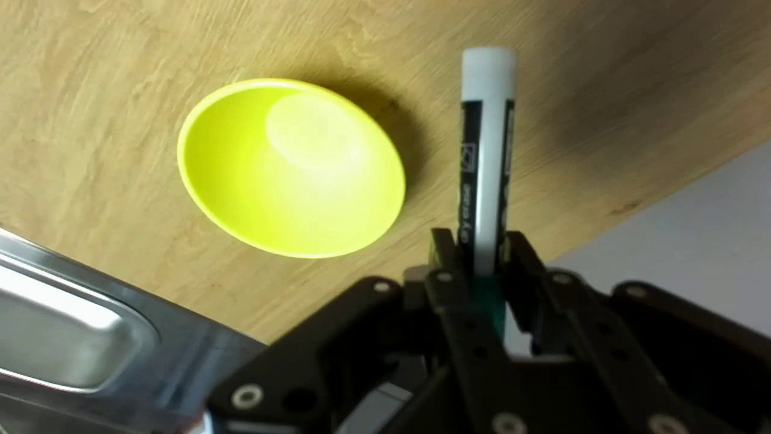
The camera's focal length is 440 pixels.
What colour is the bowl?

Bright yellow

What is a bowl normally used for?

Holding food

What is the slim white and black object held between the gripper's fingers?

A dry-erase marker

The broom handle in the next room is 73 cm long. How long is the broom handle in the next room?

73 cm

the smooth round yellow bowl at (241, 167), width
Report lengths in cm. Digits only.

16.6

